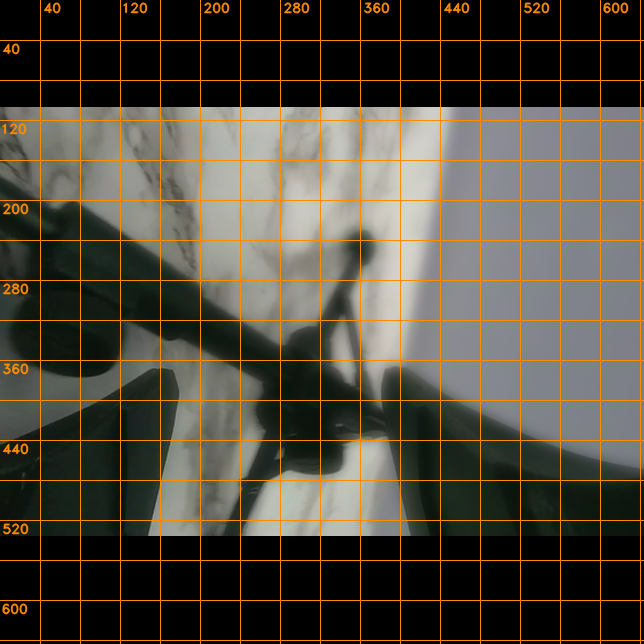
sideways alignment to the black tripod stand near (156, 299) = 2.7 cm left.
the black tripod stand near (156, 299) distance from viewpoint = 10.7 cm.
